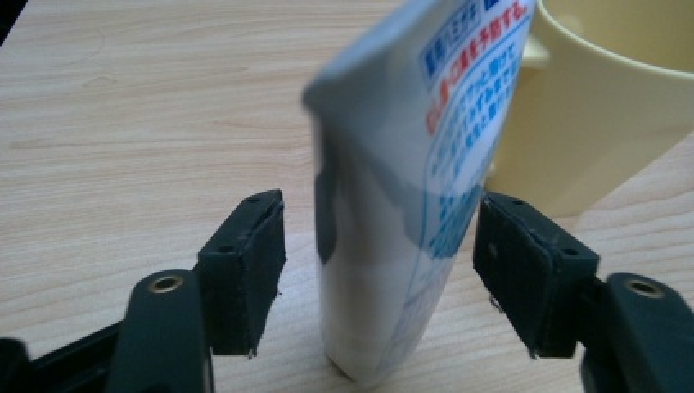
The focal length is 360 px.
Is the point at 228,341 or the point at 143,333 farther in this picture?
the point at 228,341

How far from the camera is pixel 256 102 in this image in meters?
0.250

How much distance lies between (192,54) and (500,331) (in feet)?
0.930

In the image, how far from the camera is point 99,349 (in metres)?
0.063

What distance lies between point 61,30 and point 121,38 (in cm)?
4.9

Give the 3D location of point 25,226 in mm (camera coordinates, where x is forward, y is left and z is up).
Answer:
(180, 165, -15)

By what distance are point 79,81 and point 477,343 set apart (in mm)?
304

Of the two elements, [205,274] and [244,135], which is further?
[244,135]

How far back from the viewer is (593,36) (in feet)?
0.614

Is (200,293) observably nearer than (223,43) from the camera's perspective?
Yes

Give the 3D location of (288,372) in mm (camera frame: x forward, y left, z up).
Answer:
(150, 25, -74)

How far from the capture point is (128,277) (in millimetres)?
169

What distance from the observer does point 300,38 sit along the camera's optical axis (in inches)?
11.84

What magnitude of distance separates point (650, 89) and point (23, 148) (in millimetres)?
312

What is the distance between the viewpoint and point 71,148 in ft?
0.701

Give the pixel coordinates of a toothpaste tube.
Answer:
(410, 189)

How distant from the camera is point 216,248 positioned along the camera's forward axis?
0.238 ft

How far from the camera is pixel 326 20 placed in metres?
0.321
